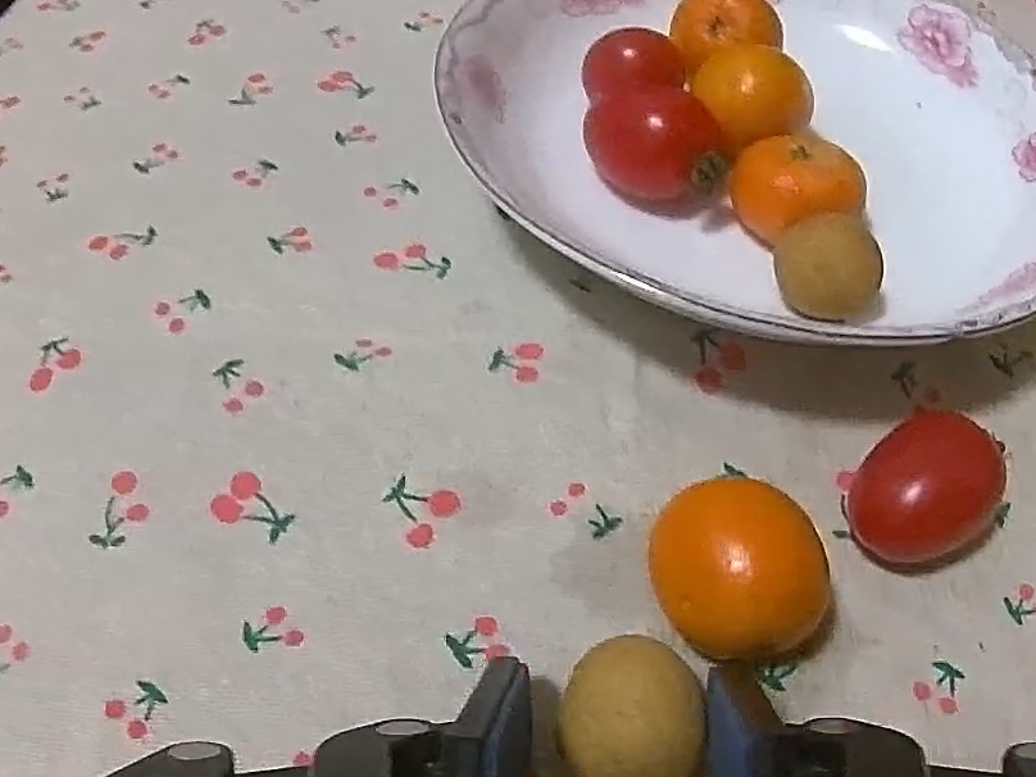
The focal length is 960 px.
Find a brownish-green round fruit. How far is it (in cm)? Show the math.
Location: (830, 262)
Edge pixels: (775, 266), (884, 266)
Size in pixels = 884 - 775 = 109 px
True size ≈ 2.5 cm
Distance = focal length · true size / size in pixels = 960 · 2.5 / 109 = 22.0 cm
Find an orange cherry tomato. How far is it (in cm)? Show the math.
Location: (737, 563)
Edge pixels: (649, 567), (827, 567)
Size in pixels = 827 - 649 = 178 px
True size ≈ 3.3 cm
Distance = focal length · true size / size in pixels = 960 · 3.3 / 178 = 17.8 cm
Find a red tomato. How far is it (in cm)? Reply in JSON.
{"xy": [930, 482], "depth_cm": 18.9}
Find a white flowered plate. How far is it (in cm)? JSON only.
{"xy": [980, 158], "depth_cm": 27.1}
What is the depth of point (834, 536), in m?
0.21
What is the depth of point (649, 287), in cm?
19.2
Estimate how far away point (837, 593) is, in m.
0.20
